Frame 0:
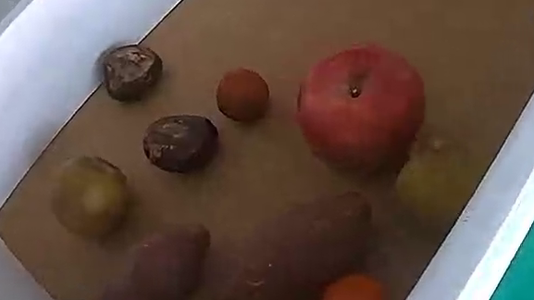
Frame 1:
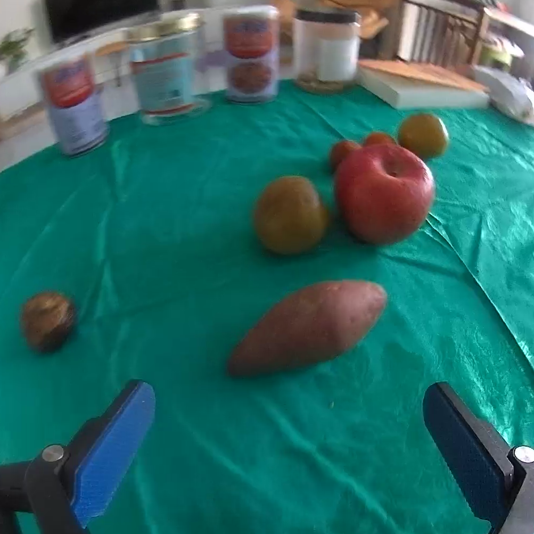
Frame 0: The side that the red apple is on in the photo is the right.
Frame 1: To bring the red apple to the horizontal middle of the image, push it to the left.
